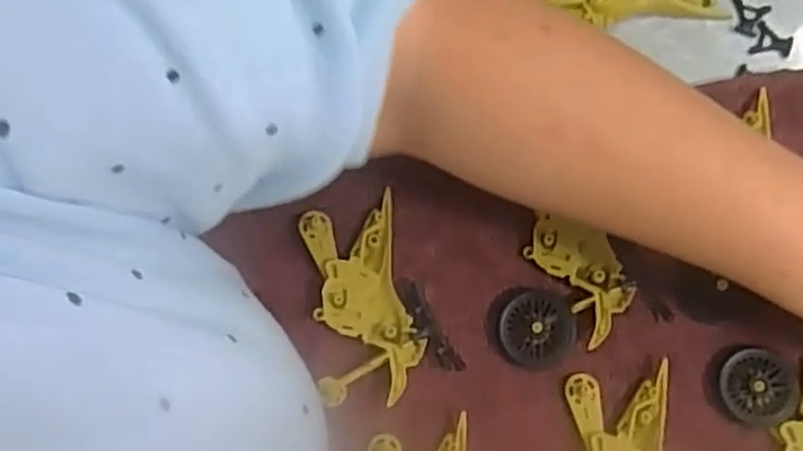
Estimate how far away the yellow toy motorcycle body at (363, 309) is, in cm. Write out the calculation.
Opposite edges: (370, 211), (394, 405)
True size ≈ 9.9 cm
Apparent size = √((394 − 370)² + (405 − 211)²) = 195 px
Focal length ≈ 750 px
Depth = focal length × true size / apparent size = 750 × 9.9 / 195 = 38.1 cm
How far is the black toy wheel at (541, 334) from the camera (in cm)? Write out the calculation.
Opposite edges: (536, 288), (536, 369)
True size ≈ 4.0 cm
Apparent size = 369 − 288 = 81 px
Depth = focal length × true size / apparent size = 750 × 4.0 / 81 = 37.0 cm
